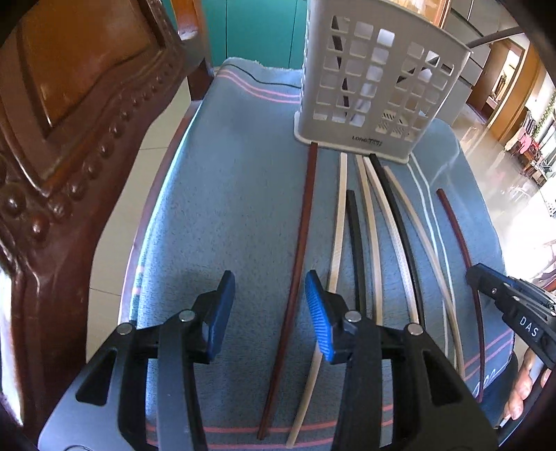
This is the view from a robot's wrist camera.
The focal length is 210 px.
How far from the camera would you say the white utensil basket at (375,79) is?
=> 125 millimeters
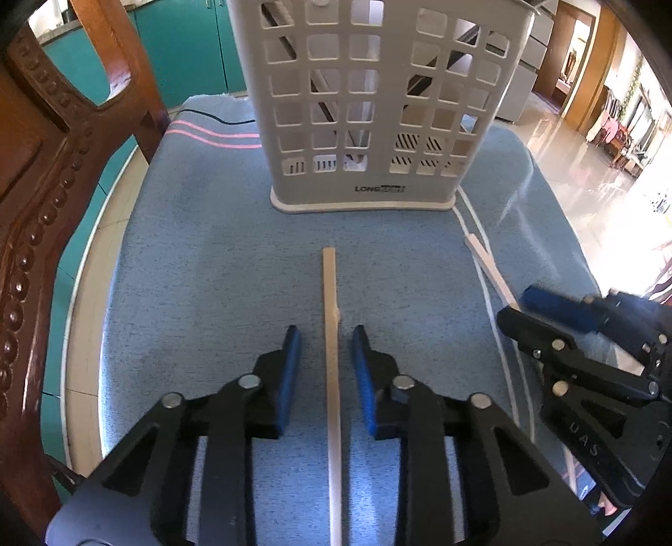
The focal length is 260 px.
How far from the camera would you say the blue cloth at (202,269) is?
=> 144 millimeters
